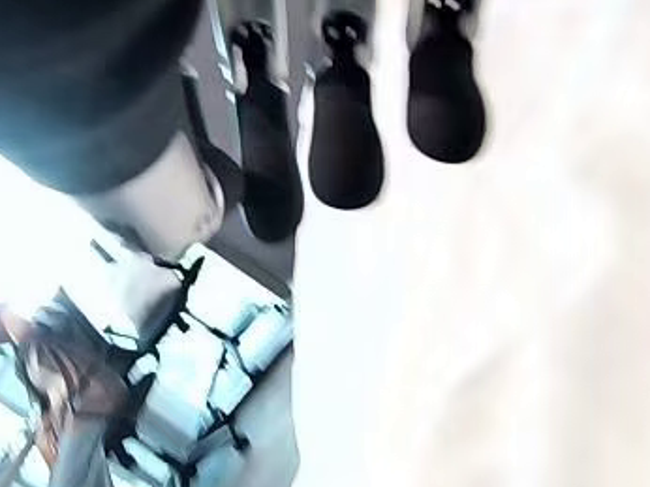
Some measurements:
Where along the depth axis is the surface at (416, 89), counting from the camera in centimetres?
Around 14 cm.

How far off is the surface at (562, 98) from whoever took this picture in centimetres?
Around 34 cm.

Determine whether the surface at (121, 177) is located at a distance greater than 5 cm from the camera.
Yep.

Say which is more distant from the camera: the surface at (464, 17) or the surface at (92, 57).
The surface at (464, 17).

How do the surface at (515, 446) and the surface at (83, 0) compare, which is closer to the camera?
The surface at (83, 0).

